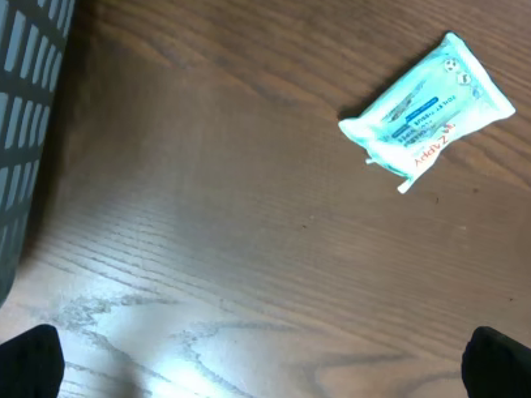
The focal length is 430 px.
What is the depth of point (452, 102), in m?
0.34
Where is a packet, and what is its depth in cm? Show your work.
Location: (444, 101)
Endpoints: (372, 163), (484, 69)
Size in pixels = sqrt((484 - 372)^2 + (163 - 69)^2) = 146 px
Physical size ≈ 12.6 cm
Distance = focal length * physical size / size in pixels = 430 * 12.6 / 146 = 37.1 cm
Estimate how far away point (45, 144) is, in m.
0.32
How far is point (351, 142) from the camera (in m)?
0.36
